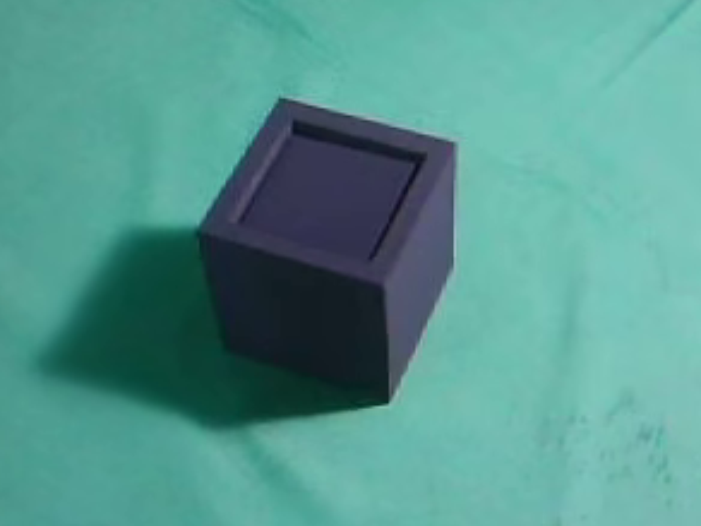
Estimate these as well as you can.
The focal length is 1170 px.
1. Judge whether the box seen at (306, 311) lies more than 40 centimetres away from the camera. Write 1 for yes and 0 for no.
1
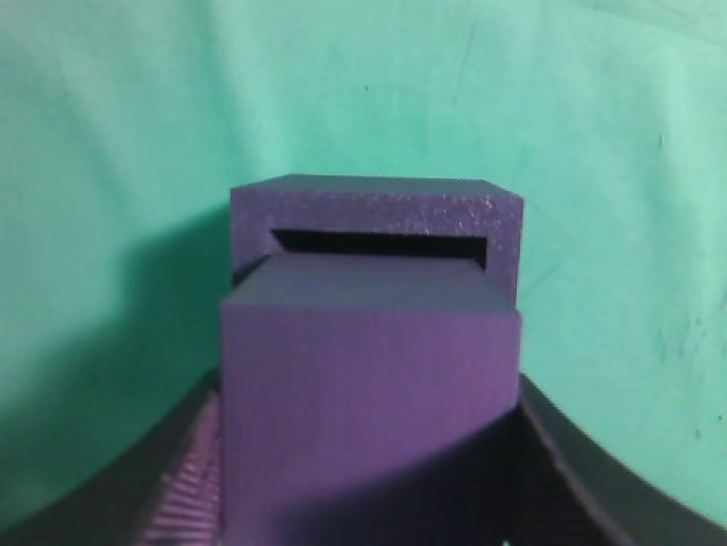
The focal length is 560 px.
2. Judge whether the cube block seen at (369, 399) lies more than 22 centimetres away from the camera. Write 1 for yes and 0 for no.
0
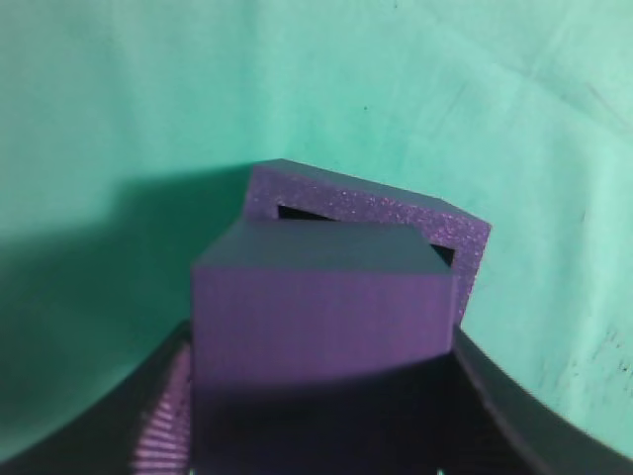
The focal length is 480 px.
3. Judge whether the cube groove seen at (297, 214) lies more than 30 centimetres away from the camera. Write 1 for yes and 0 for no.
0
